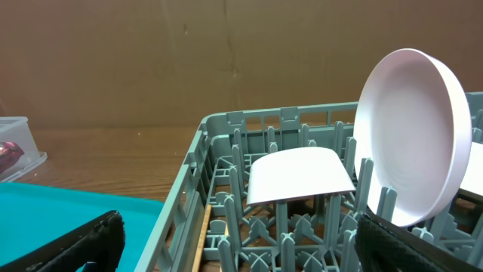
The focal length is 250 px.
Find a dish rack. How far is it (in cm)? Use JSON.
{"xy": [289, 244], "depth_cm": 19.4}
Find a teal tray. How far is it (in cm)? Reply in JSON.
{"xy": [42, 211], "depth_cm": 40.0}
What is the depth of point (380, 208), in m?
0.24
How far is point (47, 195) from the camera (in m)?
0.43
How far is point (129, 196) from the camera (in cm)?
41.6
